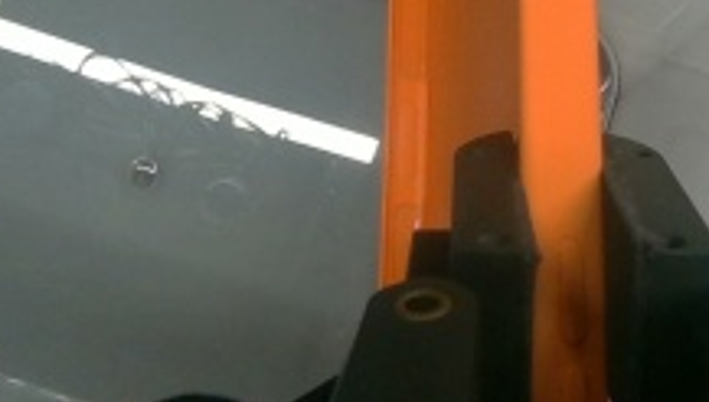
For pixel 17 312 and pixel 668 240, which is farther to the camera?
pixel 17 312

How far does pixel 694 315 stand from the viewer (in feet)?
0.229

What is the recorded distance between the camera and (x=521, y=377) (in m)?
0.076

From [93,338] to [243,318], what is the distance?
0.036 metres

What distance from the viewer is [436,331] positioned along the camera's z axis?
6.7cm

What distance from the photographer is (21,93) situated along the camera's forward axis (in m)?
0.202

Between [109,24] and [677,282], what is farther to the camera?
[109,24]

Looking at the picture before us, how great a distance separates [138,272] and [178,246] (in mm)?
11

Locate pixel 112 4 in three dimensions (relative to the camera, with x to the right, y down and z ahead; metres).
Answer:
(-0.064, -0.054, 0.204)

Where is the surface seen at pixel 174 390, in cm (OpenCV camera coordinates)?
(-4.3, 4.7, 19.1)

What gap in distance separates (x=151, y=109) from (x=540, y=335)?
14.3 centimetres

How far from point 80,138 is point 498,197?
145mm

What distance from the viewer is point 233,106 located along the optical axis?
0.199 meters

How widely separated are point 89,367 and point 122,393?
10mm

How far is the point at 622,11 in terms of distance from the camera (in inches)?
7.70

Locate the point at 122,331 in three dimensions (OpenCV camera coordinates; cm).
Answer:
(-5.6, 3.2, 19.3)

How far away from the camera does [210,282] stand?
193 mm

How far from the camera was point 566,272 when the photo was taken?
3.38 inches

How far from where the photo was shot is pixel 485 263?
0.243ft

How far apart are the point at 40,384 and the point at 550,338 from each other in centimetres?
14.8

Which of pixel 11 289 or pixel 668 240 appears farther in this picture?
pixel 11 289
